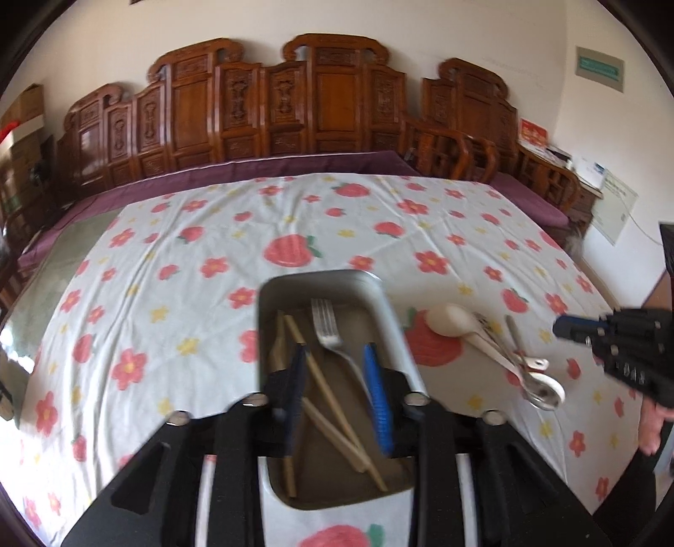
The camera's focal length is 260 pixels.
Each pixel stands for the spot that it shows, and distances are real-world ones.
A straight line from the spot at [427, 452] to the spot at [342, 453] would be 17 cm long.
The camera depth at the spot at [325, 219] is 44 cm.
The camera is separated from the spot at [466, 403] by 22 cm.
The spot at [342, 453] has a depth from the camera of 19 cm.
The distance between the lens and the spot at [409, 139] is 105 cm.
